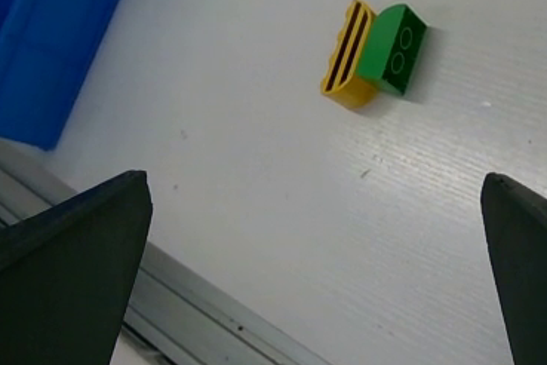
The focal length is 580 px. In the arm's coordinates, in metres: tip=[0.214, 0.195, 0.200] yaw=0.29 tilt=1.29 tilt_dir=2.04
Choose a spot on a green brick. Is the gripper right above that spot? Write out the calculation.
Green brick: pixel (390, 54)
Where the gripper would land: (520, 263)
Error right in the picture ≈ -0.053 m
Error up in the picture ≈ 0.117 m
Picture right, in the arm's axes = (cos(yaw), sin(yaw)) = (cos(0.29), sin(0.29)) = (0.958, 0.286)
Picture up, in the arm's axes = (-sin(yaw), cos(yaw)) = (-0.286, 0.958)
Move = error right × picture right + error up × picture up = -0.053 × (0.958, 0.286) + 0.117 × (-0.286, 0.958) = (-0.084, 0.097) m
Target = tip + move = (0.214, 0.195) + (-0.084, 0.097) = (0.130, 0.292) m
Length of the move = √((-0.084)² + 0.097²) = 0.128 m
Lined up (within 0.02 m)? 0.128 ≥ 0.02, so no
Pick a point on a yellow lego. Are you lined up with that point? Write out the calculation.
Yellow lego: pixel (341, 83)
Where the gripper would land: (520, 263)
Error right in the picture ≈ -0.086 m
Error up in the picture ≈ 0.107 m
Picture right, in the arm's axes = (cos(yaw), sin(yaw)) = (cos(0.29), sin(0.29)) = (0.958, 0.286)
Picture up, in the arm's axes = (-sin(yaw), cos(yaw)) = (-0.286, 0.958)
Move = error right × picture right + error up × picture up = -0.086 × (0.958, 0.286) + 0.107 × (-0.286, 0.958) = (-0.113, 0.078) m
Target = tip + move = (0.214, 0.195) + (-0.113, 0.078) = (0.101, 0.273) m
Length of the move = √((-0.113)² + 0.078²) = 0.137 m
Lined up (within 0.02 m)? 0.137 ≥ 0.02, so no
